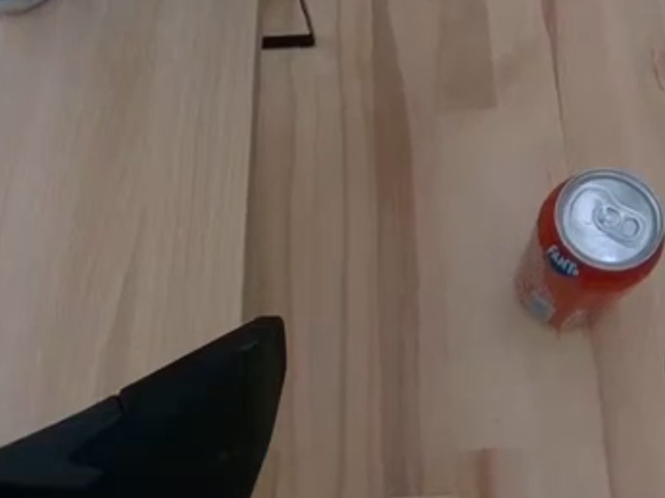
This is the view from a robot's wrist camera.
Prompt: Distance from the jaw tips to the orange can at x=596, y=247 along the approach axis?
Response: 19.2 centimetres

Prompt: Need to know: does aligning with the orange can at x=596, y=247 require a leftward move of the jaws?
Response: no

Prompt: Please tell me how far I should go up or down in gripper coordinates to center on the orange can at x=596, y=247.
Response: 5.1 centimetres down

